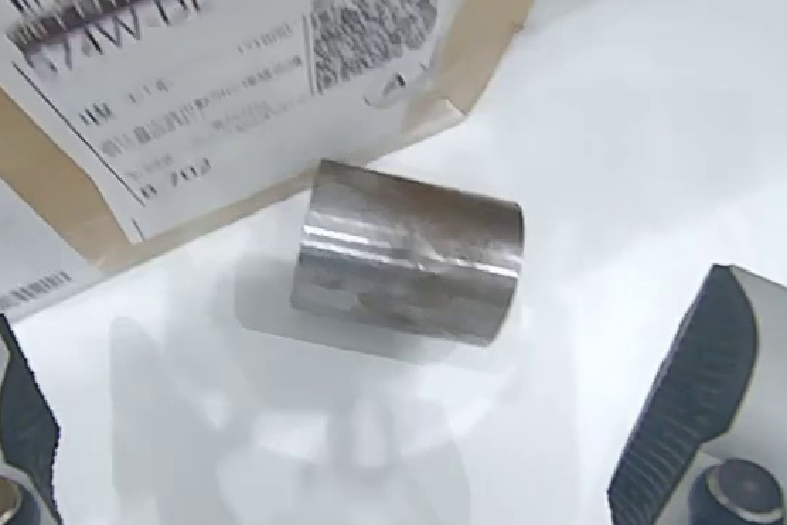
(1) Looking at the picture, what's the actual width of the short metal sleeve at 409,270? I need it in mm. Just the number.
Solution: 49
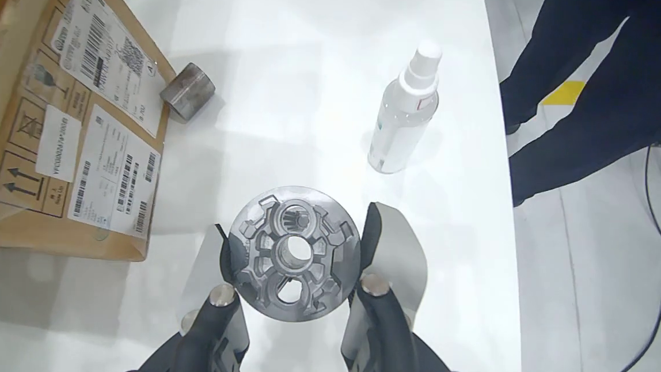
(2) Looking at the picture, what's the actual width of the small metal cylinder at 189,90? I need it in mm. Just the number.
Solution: 53
